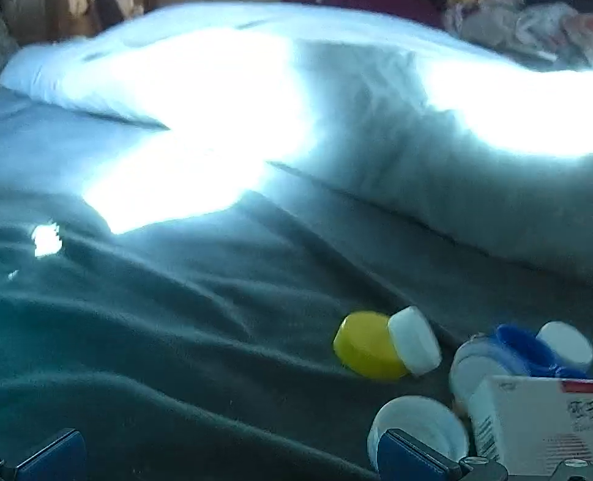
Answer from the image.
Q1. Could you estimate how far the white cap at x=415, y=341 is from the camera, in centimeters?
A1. 20.8 centimeters

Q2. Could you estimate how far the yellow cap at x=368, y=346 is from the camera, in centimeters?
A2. 20.8 centimeters

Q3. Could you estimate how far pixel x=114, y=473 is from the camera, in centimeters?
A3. 13.5 centimeters

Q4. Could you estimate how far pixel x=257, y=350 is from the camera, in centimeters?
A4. 20.4 centimeters

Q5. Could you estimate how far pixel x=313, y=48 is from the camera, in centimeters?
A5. 48.5 centimeters

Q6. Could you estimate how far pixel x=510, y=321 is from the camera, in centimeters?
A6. 27.5 centimeters

